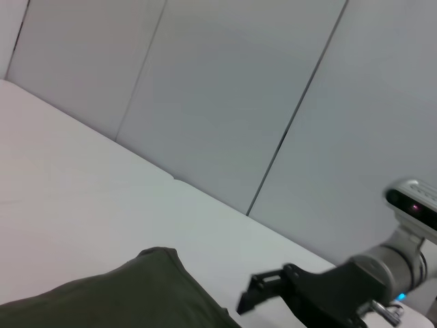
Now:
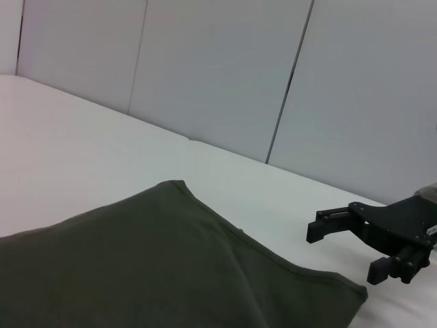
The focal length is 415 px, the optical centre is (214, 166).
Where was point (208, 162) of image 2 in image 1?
[192, 209]
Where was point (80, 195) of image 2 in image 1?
[66, 243]
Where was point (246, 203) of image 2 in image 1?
[228, 265]
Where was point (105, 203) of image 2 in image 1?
[90, 255]
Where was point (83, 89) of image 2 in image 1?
[73, 107]
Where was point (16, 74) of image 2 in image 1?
[5, 77]
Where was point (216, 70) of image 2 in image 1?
[212, 115]
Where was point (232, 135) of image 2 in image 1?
[218, 180]
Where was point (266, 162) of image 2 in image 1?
[247, 213]
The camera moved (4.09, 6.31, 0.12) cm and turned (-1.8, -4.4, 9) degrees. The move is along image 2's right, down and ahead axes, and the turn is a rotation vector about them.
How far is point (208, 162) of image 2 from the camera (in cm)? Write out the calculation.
Same point in image 1: (192, 209)
Lens distortion: small
Corrected for the turn = (192, 209) rotated by (1.8, 4.4, -9) degrees = (230, 196)
Parallax in y = 196 - 162 = 34 px
Pixels from centre = 196 - 166 = 30 px
Depth = (focal length * move down - pixels from centre * move ahead) / parallax = (415 * 6.31 - 30 * 0.12) / 34 = (2618.65 - 3.6) / 34 = 2615.05 / 34 = 76.9 cm
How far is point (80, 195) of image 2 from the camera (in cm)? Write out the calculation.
Same point in image 1: (66, 243)
Lens distortion: small
Corrected for the turn = (66, 243) rotated by (1.8, 4.4, -9) degrees = (114, 247)
Parallax in y = 247 - 195 = 52 px
Pixels from centre = 247 - 166 = 81 px
Depth = (focal length * move down - pixels from centre * move ahead) / parallax = (415 * 6.31 - 81 * 0.12) / 52 = (2618.65 - 9.72) / 52 = 2608.93 / 52 = 50.2 cm
